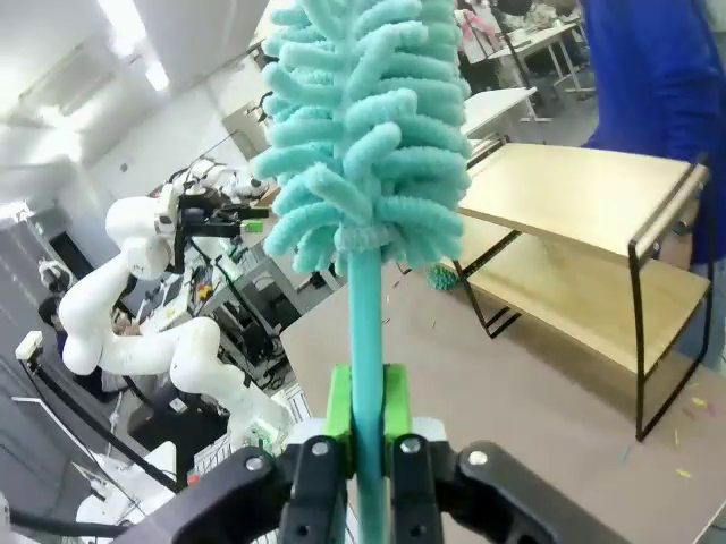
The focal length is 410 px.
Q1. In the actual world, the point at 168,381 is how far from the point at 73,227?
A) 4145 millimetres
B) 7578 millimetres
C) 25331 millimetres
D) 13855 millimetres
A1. A

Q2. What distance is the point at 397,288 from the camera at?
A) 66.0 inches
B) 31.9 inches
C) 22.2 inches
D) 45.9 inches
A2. D

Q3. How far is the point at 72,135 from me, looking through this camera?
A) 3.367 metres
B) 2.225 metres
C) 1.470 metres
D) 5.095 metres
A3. A

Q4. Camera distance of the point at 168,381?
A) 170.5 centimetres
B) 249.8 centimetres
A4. B

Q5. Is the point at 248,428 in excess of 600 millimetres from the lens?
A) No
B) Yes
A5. B

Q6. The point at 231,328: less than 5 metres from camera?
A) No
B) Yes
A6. B

